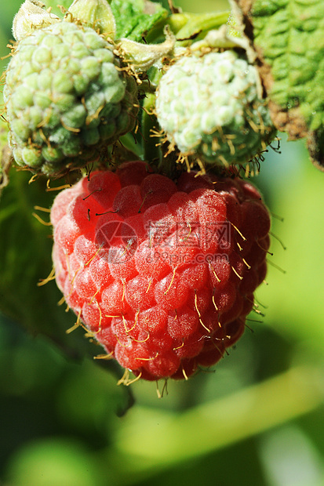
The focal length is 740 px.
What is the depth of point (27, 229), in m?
0.089
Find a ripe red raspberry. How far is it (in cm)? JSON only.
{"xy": [161, 265], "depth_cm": 7.0}
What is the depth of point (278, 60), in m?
0.059
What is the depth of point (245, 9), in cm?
5.9
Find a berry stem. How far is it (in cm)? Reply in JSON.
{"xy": [147, 128], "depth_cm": 7.4}
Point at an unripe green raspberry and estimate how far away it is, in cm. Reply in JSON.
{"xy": [65, 98], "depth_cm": 6.0}
